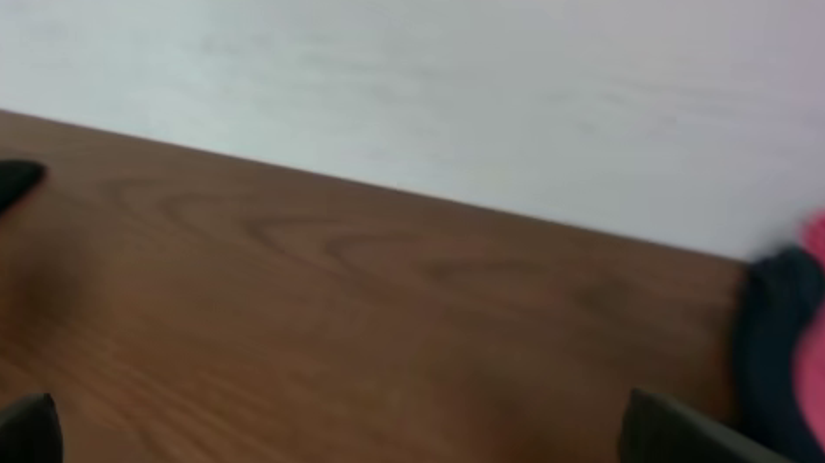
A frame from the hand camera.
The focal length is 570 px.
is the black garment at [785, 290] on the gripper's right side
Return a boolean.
true
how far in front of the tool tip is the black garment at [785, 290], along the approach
24.8 cm
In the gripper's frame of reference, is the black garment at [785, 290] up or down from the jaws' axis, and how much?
11.8 cm down
